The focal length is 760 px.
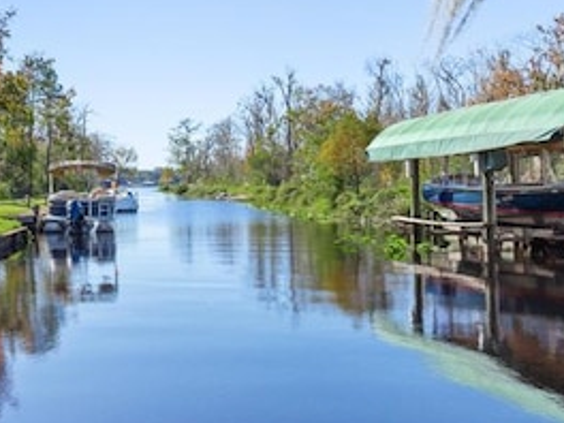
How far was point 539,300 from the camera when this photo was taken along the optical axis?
428 inches

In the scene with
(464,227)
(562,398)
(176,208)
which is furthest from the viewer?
(176,208)

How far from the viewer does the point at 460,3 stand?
10.3ft

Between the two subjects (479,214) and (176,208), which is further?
(176,208)

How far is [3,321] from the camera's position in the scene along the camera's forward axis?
28.8ft

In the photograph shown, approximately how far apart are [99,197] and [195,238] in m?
3.31

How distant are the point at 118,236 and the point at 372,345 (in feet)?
51.3

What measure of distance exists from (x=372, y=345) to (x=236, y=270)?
6.34m

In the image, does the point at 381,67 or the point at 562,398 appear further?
the point at 381,67

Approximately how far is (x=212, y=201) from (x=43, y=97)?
2079cm

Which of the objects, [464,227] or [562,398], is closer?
[562,398]

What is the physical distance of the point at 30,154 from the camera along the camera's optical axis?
34.0m

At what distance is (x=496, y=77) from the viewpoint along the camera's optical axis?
25563 millimetres

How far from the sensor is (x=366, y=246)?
18702 millimetres

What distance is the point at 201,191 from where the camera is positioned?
6438cm

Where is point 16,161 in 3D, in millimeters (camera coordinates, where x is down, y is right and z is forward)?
(-2318, -12419, 34159)

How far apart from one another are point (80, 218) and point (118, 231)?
272 centimetres

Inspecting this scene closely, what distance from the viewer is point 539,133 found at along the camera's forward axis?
12353 mm

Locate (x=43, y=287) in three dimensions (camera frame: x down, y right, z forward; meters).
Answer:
(1.21, -3.75, 11.65)

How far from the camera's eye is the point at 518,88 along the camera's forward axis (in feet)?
81.9

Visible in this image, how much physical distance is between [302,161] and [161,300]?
107 ft

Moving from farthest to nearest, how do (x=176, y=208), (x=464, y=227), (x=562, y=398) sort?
(x=176, y=208)
(x=464, y=227)
(x=562, y=398)

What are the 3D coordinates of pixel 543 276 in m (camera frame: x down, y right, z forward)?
(1.00, 4.01, 13.22)
